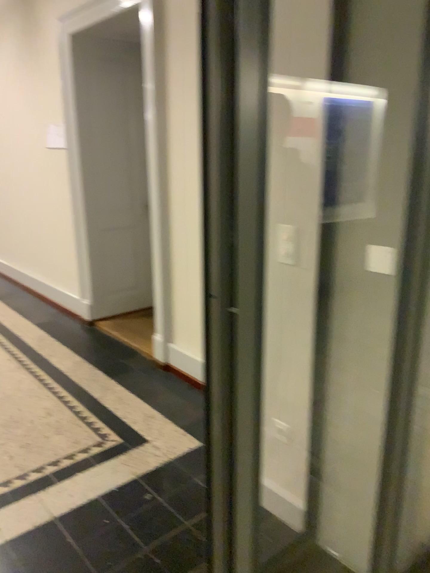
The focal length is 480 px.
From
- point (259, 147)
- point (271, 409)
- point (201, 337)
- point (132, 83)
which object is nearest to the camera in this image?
point (259, 147)

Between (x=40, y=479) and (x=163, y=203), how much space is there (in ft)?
5.77

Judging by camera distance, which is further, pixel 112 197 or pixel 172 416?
pixel 112 197

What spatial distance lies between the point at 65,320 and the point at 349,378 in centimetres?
369

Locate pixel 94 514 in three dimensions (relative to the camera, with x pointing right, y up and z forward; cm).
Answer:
(-51, -100, 203)

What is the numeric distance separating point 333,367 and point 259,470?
1.21 feet

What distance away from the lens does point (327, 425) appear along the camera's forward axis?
123 centimetres

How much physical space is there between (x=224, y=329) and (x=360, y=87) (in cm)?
71

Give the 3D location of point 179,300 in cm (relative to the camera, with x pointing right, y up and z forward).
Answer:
(-24, -13, 325)

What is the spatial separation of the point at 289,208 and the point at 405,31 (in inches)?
20.2

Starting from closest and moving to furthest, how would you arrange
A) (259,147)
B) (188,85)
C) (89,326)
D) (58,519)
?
(259,147) < (58,519) < (188,85) < (89,326)

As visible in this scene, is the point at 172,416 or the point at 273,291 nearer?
the point at 273,291

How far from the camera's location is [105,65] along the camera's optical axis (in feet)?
12.6

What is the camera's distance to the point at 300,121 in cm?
106

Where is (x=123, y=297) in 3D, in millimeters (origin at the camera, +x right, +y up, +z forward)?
(-836, -161, 4391)

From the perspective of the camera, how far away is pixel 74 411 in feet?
9.39

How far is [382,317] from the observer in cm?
119

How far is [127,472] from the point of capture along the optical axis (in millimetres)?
2311

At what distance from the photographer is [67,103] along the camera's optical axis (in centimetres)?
381

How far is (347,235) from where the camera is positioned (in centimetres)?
112

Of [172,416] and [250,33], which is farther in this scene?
[172,416]

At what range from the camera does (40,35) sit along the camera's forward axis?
441 centimetres

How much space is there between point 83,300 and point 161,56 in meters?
2.20
